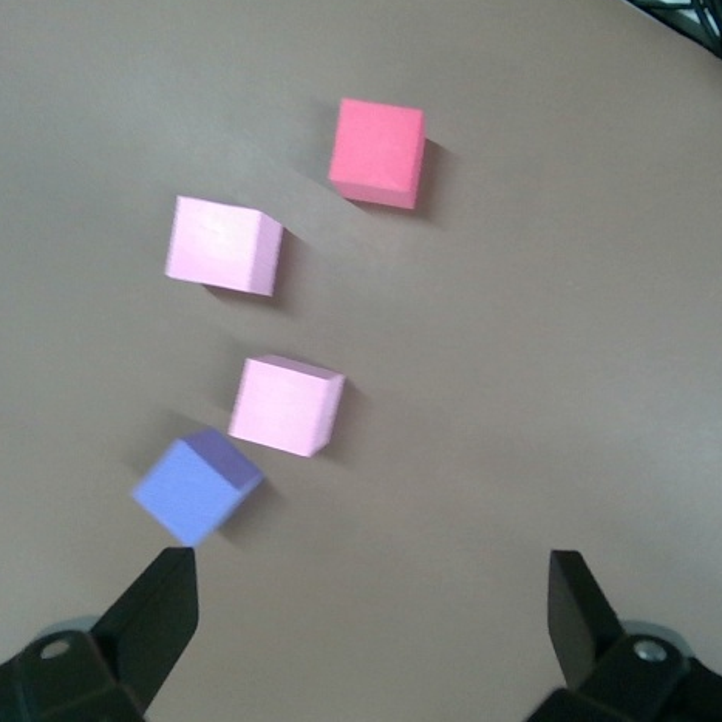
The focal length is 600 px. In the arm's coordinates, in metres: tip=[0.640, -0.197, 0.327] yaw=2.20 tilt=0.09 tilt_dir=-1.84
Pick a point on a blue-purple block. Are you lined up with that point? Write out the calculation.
Blue-purple block: pixel (204, 478)
Where the gripper would land: (420, 424)
Error right in the image ≈ -0.160 m
Error up in the image ≈ -0.031 m
Image right, in the arm's axes = (cos(yaw), sin(yaw)) = (cos(2.20), sin(2.20)) = (-0.589, 0.808)
Image up, in the arm's axes = (-sin(yaw), cos(yaw)) = (-0.808, -0.589)
Move = error right × image right + error up × image up = -0.160 × (-0.589, 0.808) + (-0.031) × (-0.808, -0.589) = (0.119, -0.111) m
Goal = tip + move = (0.640, -0.197) + (0.119, -0.111) = (0.759, -0.308) m
Length of the move = √(0.119² + (-0.111)²) = 0.163 m
Lined up (within 0.02 m)? 0.163 ≥ 0.02, so no
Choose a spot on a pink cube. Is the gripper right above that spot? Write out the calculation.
Pink cube: pixel (286, 398)
Where the gripper would land: (420, 424)
Error right in the image ≈ -0.095 m
Error up in the image ≈ 0.029 m
Image right, in the arm's axes = (cos(yaw), sin(yaw)) = (cos(2.20), sin(2.20)) = (-0.589, 0.808)
Image up, in the arm's axes = (-sin(yaw), cos(yaw)) = (-0.808, -0.589)
Move = error right × image right + error up × image up = -0.095 × (-0.589, 0.808) + 0.029 × (-0.808, -0.589) = (0.033, -0.094) m
Goal = tip + move = (0.640, -0.197) + (0.033, -0.094) = (0.673, -0.291) m
Length of the move = √(0.033² + (-0.094)²) = 0.100 m
Lined up (within 0.02 m)? 0.100 ≥ 0.02, so no
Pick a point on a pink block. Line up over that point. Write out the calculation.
Pink block: pixel (376, 164)
Where the gripper would land: (420, 424)
Error right in the image ≈ -0.024 m
Error up in the image ≈ 0.196 m
Image right, in the arm's axes = (cos(yaw), sin(yaw)) = (cos(2.20), sin(2.20)) = (-0.589, 0.808)
Image up, in the arm's axes = (-sin(yaw), cos(yaw)) = (-0.808, -0.589)
Move = error right × image right + error up × image up = -0.024 × (-0.589, 0.808) + 0.196 × (-0.808, -0.589) = (-0.144, -0.135) m
Goal = tip + move = (0.640, -0.197) + (-0.144, -0.135) = (0.496, -0.332) m
Length of the move = √((-0.144)² + (-0.135)²) = 0.197 m
Lined up to begin with (within 0.02 m)? 0.197 ≥ 0.02, so no
